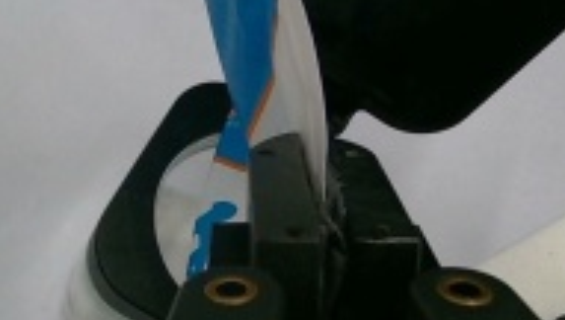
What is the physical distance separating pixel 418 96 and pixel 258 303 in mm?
130

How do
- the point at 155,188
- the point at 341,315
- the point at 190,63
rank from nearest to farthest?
the point at 341,315, the point at 155,188, the point at 190,63

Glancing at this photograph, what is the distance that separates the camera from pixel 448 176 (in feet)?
1.06

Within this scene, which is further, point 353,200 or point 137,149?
point 137,149

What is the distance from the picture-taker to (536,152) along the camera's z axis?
1.167 feet

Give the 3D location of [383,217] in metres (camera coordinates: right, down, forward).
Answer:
(0.014, 0.008, 0.089)

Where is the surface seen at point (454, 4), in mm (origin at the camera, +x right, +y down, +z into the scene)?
(44, -40, 170)

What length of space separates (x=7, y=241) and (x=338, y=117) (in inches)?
5.00

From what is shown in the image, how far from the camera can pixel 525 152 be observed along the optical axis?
352 mm

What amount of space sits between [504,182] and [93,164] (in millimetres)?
208

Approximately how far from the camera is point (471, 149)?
0.34m

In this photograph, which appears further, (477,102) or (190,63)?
(190,63)

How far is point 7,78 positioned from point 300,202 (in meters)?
0.20

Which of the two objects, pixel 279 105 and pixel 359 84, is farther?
pixel 359 84

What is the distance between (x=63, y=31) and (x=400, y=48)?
6.10 inches

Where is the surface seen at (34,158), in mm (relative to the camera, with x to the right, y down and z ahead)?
(-96, -1, 243)

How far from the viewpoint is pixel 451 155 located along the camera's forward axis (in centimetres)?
33.0

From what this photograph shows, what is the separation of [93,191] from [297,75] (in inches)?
5.94

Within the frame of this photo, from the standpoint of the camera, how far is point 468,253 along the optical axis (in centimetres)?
31.0

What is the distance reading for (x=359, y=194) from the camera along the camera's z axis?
0.319 feet

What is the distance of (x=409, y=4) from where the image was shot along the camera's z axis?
17.4 centimetres

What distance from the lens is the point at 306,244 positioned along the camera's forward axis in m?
0.08

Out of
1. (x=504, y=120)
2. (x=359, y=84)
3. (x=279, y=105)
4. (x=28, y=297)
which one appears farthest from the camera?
(x=504, y=120)
